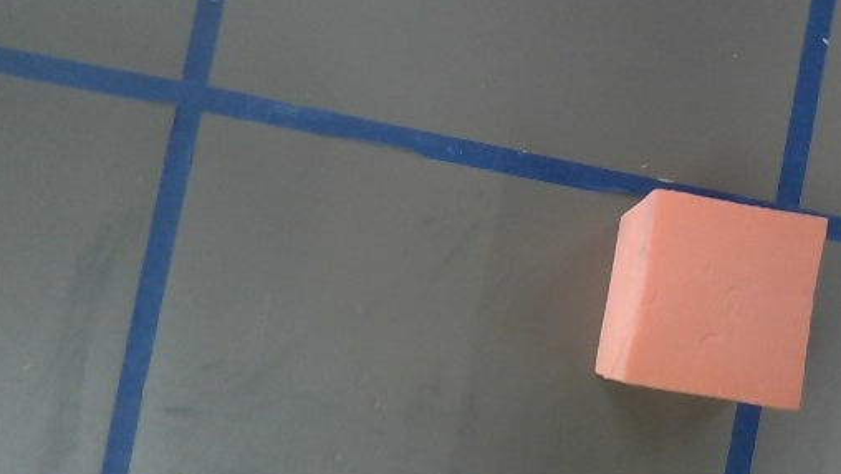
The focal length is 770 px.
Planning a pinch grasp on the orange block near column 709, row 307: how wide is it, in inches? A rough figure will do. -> Maybe 3 inches.
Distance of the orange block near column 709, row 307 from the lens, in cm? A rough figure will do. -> Close to 24 centimetres.
